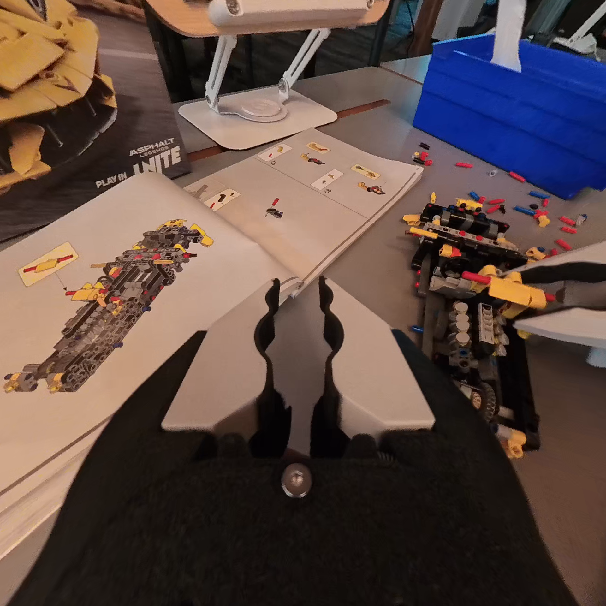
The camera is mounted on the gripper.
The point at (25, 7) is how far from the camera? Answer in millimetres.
167
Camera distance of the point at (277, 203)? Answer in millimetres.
289
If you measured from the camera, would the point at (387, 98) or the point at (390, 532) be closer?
point at (390, 532)
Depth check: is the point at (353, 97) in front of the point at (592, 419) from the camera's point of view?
no
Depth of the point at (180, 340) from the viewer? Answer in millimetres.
184
